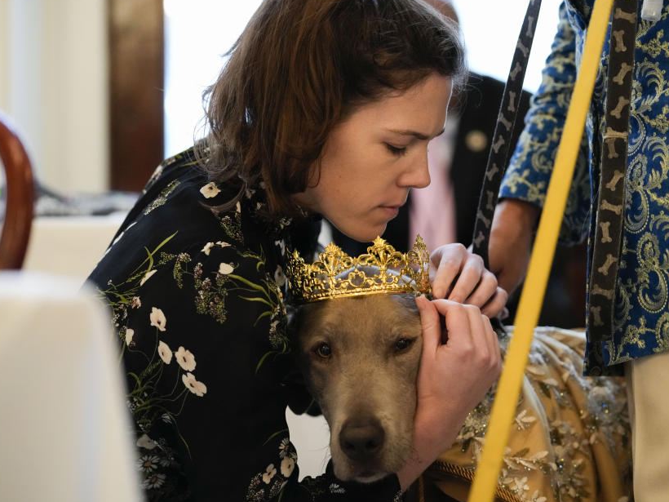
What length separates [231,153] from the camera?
1162 mm

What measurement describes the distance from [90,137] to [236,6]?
1.13m

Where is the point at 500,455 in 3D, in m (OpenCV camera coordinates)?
(0.17, 0.21, 0.75)

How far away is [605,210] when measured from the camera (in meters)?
1.01

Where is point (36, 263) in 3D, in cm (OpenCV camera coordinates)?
(-94, 4, 238)

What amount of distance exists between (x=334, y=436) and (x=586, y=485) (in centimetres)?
44

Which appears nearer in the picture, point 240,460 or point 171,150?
point 240,460

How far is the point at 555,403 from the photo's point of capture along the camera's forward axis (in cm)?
125

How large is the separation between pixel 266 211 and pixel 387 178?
193mm

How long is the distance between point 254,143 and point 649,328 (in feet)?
2.06

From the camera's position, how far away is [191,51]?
436 centimetres

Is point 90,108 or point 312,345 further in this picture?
point 90,108

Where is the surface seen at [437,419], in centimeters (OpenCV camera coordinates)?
(15, 24, 108)

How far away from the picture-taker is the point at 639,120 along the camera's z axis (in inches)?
40.7

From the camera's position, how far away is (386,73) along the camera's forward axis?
44.4 inches

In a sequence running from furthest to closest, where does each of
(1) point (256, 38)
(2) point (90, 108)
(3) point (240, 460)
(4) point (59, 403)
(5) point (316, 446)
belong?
(2) point (90, 108) > (5) point (316, 446) > (1) point (256, 38) > (3) point (240, 460) > (4) point (59, 403)

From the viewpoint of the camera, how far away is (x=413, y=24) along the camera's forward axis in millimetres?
1165

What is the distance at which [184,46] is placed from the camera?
436 centimetres

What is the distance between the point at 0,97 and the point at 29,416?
12.7 feet

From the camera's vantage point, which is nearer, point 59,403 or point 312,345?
point 59,403

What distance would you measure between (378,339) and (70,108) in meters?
3.67

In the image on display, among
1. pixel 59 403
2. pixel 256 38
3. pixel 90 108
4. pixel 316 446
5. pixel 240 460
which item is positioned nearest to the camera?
pixel 59 403

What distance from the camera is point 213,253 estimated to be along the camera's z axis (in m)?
1.02
